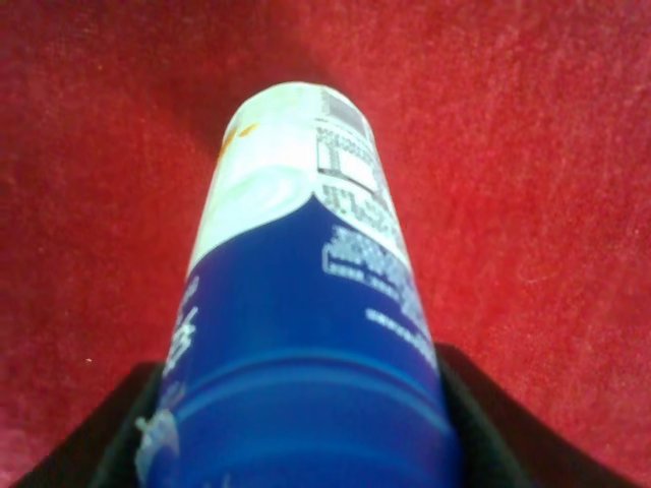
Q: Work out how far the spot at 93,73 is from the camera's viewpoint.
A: 21.4cm
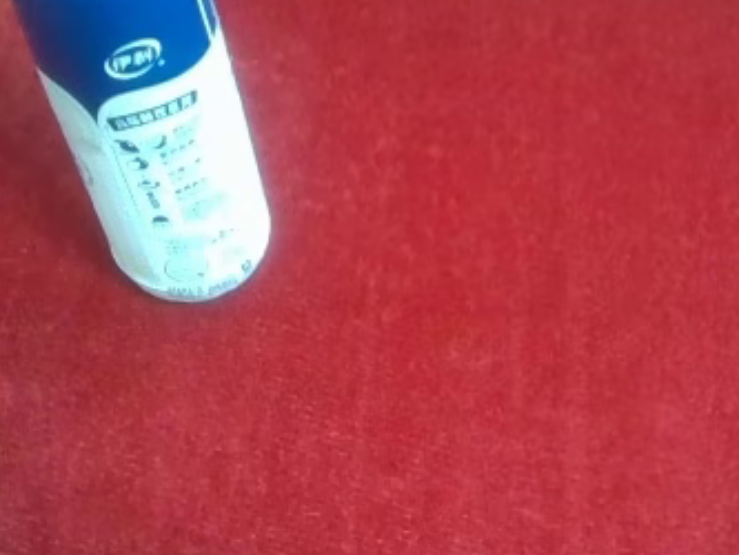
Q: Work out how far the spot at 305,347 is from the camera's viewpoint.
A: 43.2cm
